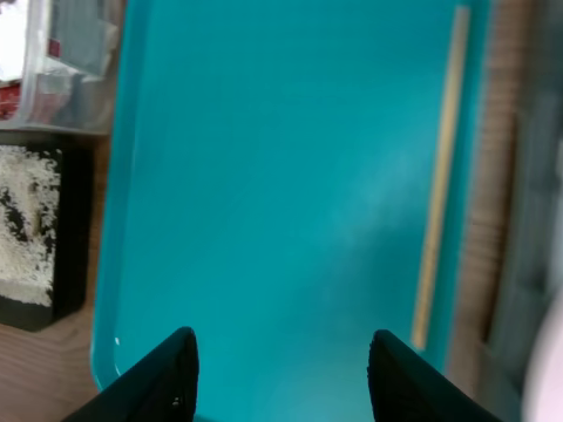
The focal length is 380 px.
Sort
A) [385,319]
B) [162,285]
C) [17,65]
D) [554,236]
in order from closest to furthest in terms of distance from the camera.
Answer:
[554,236] → [385,319] → [162,285] → [17,65]

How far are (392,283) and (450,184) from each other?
0.081m

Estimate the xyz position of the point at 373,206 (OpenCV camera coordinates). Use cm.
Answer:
(6.8, -0.3, 28.2)

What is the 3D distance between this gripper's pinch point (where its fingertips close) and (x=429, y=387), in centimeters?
4.0

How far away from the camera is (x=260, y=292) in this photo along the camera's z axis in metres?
0.314

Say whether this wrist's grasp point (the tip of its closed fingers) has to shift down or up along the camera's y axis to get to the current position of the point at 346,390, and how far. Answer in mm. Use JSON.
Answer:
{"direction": "down", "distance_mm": 102}

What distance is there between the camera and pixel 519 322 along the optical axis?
0.203 metres

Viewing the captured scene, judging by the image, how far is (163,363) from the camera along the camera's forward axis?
7.3 cm

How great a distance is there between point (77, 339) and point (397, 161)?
1.163 ft

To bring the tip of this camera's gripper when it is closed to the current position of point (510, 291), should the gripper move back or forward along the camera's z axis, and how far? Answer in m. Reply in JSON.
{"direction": "forward", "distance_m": 0.120}

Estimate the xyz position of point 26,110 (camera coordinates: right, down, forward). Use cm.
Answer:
(-18.8, -7.4, 27.7)

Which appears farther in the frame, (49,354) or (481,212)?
(49,354)

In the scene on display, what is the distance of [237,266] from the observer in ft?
1.053

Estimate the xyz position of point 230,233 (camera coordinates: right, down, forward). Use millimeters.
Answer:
(-43, 19, 324)

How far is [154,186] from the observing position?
0.351m

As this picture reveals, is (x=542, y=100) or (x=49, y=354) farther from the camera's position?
(x=49, y=354)

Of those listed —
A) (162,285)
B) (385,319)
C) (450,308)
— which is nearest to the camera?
(450,308)

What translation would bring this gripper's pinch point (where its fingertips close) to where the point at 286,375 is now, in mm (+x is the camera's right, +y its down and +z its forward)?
(4, 98, 211)

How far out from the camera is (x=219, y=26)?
0.330m

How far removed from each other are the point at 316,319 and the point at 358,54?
206mm

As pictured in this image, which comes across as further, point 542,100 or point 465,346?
point 465,346

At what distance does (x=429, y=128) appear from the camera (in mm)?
269

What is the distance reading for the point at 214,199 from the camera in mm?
330

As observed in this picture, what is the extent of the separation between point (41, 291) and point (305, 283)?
29.0 cm

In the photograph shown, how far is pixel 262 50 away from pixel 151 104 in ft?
0.382

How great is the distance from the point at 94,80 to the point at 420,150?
0.287 metres

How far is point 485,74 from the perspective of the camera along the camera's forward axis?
25.4 cm
